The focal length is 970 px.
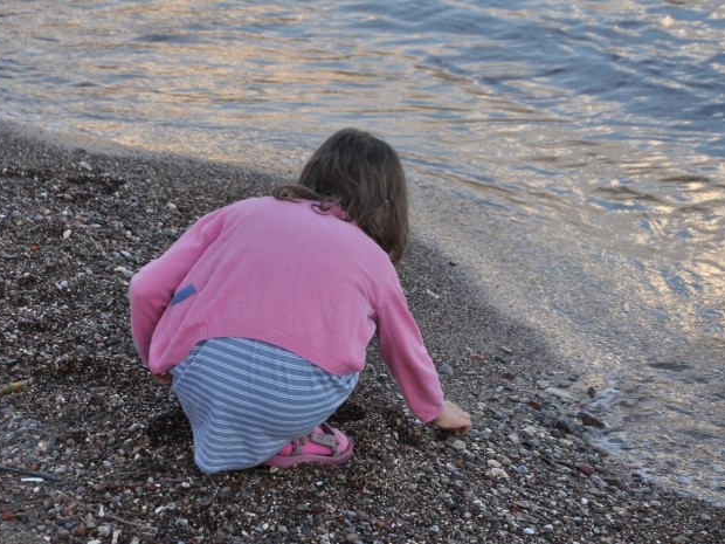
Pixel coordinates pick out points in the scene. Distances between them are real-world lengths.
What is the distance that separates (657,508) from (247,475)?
1564 millimetres

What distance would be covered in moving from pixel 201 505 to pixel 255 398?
356 mm

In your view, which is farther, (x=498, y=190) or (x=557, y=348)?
(x=498, y=190)

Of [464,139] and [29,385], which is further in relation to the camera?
[464,139]

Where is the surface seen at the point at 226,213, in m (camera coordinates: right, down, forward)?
(-0.43, -0.19, 3.07)

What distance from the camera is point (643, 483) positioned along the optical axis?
381cm

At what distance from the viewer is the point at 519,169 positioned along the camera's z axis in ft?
25.9

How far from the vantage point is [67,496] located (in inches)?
113

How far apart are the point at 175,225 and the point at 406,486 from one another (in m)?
2.51

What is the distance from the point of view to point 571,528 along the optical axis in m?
3.22

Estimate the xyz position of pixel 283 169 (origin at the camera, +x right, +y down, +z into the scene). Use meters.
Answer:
(-0.58, -0.76, 7.16)

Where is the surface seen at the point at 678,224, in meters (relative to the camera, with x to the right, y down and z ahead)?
(2.30, -0.35, 7.05)

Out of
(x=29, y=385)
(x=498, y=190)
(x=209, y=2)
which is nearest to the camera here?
(x=29, y=385)

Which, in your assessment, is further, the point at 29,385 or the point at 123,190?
the point at 123,190

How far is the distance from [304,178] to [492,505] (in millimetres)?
1262

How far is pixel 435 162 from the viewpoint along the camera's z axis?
7.88 meters

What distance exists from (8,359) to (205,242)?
1047mm

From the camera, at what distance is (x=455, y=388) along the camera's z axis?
422 centimetres

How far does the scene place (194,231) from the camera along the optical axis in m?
3.11

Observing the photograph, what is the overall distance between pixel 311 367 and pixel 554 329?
2.71 m

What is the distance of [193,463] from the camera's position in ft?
10.1

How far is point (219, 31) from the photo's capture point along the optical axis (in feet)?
38.0

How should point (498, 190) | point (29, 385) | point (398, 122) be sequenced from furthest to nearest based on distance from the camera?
point (398, 122) > point (498, 190) > point (29, 385)
